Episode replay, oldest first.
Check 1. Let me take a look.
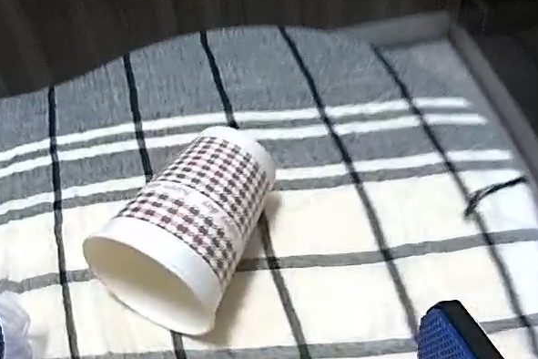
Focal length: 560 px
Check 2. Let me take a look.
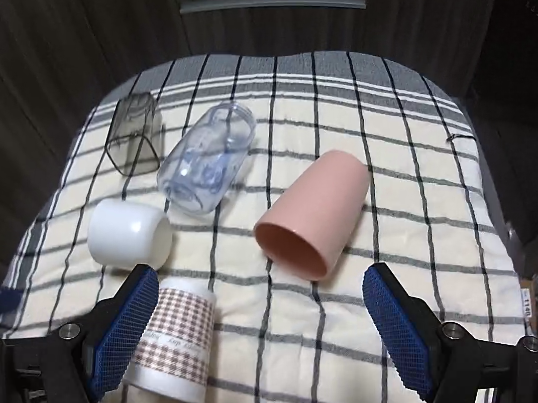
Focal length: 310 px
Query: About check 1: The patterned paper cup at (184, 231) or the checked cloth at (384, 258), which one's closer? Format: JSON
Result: {"estimate": "patterned paper cup"}
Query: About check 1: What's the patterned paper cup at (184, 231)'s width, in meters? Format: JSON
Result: {"estimate_m": 0.060}
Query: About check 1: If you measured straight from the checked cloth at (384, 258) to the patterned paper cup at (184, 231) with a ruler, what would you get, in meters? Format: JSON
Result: {"estimate_m": 0.118}
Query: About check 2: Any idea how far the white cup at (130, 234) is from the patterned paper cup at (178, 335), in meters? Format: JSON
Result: {"estimate_m": 0.100}
